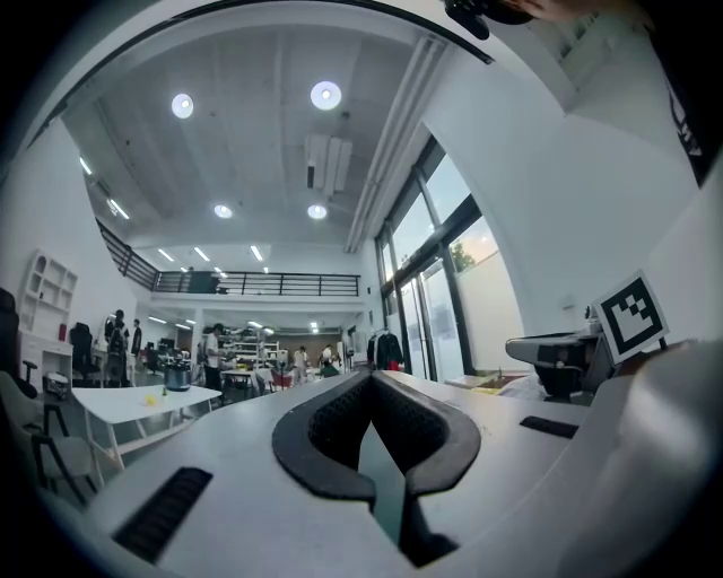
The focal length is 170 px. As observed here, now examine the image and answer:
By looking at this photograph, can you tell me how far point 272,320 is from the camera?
576.1 cm

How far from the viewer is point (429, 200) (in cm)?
274.4

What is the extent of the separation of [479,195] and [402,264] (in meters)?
2.130

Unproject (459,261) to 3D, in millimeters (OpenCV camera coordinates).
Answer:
(1302, -349, 2256)

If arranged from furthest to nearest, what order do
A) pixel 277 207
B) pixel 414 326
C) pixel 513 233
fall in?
pixel 277 207 > pixel 414 326 > pixel 513 233

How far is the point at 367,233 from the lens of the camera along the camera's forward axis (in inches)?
200.81

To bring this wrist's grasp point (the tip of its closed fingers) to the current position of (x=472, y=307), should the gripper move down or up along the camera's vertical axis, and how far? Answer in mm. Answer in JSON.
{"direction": "down", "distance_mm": 230}

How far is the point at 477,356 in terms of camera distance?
1874 millimetres

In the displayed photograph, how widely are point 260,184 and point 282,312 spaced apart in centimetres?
388.3

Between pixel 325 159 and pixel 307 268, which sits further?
pixel 307 268

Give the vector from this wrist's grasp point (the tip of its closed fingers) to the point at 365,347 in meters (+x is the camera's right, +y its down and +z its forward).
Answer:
(-0.068, 1.791, 4.854)

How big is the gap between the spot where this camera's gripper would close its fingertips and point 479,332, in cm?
230.9

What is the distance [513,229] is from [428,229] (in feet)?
5.913

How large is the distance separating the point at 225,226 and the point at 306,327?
192.42 inches

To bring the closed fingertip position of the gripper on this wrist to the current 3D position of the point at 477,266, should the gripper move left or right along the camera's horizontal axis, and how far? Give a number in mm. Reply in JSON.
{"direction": "right", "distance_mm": 1378}

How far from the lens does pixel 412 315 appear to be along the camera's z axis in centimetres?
334.4

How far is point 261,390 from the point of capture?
2.203m

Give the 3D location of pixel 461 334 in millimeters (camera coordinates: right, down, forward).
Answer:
(1267, 662, 2100)

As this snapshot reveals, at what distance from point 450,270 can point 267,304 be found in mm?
4875

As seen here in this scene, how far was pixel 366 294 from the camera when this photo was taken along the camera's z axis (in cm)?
509.5

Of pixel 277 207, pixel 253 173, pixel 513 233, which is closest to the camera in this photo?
pixel 513 233

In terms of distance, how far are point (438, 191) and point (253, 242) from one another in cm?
559.1

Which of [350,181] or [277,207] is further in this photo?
[277,207]

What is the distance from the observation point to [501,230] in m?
1.289

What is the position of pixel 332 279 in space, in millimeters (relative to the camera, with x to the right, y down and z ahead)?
(-1145, -213, 5567)

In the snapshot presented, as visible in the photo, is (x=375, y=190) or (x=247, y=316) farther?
(x=247, y=316)

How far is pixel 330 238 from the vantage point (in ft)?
19.021
